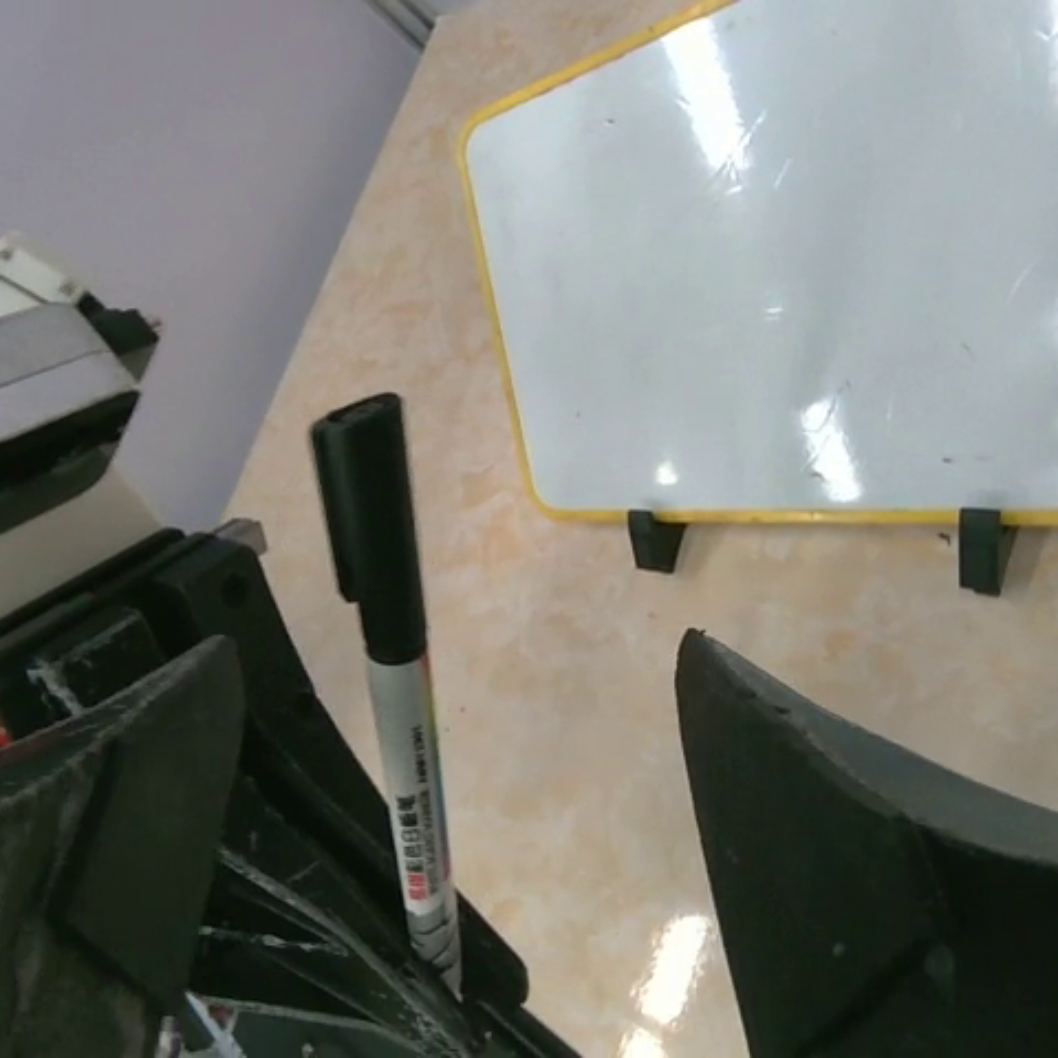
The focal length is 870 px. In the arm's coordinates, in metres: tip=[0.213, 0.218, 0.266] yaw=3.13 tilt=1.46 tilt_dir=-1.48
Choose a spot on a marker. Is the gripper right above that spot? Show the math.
Marker: pixel (360, 441)
Spot straight below the gripper: (462, 653)
Offset right in the picture: about 0.019 m, after correcting for the viewing angle (in raw pixels, the point is left of the landing spot)
Offset up in the picture: about 0.013 m
Picture right, in the arm's axes = (cos(yaw), sin(yaw)) = (cos(3.13), sin(3.13)) = (-1.000, 0.012)
Picture up, in the arm's axes = (-sin(yaw), cos(yaw)) = (-0.012, -1.000)
Move = offset right * picture right + offset up * picture up = 0.019 * (-1.000, 0.012) + 0.013 * (-0.012, -1.000) = (-0.019, -0.013) m
Target = tip + move = (0.213, 0.218) + (-0.019, -0.013) = (0.194, 0.205) m
Length of the move = sqrt((-0.019)^2 + (-0.013)^2) = 0.023 m
Lined up (within 0.02 m)? 0.023 >= 0.02, so no
